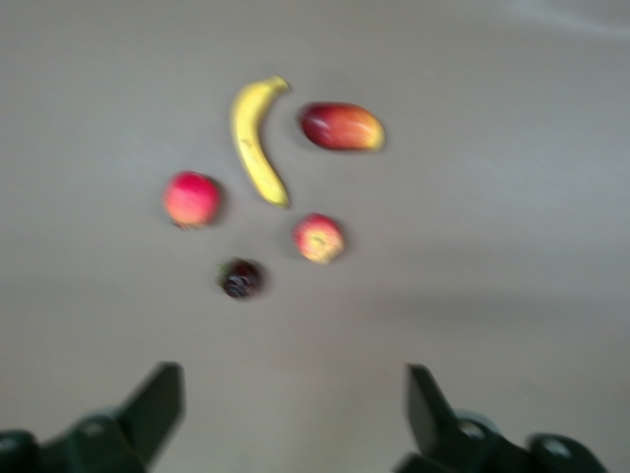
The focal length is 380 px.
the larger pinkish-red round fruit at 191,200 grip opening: 77 mm
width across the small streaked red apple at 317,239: 66 mm
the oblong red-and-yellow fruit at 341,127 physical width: 65 mm
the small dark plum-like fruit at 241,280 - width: 60 mm
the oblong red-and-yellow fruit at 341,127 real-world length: 119 mm
